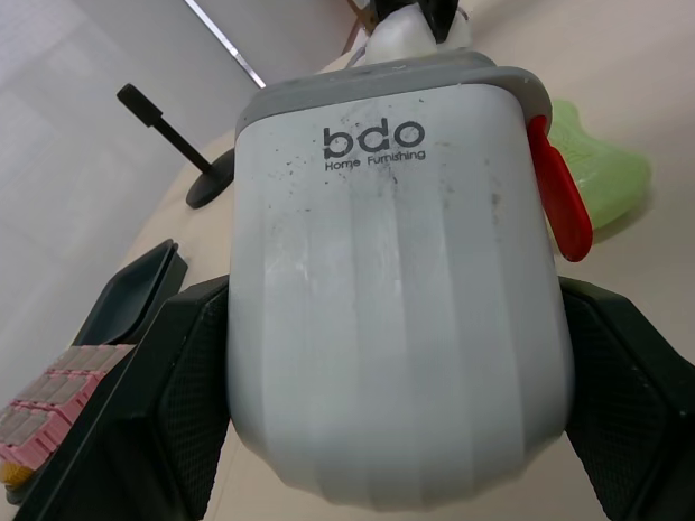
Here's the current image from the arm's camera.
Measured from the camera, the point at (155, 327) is 73 mm away.
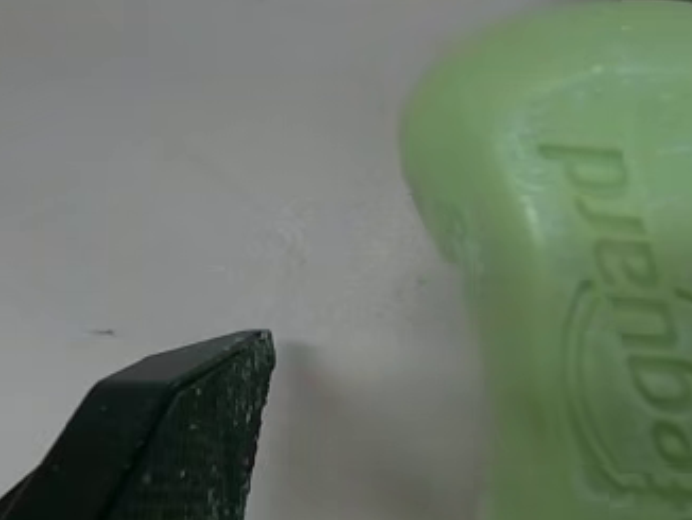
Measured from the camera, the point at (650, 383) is 83 mm away.
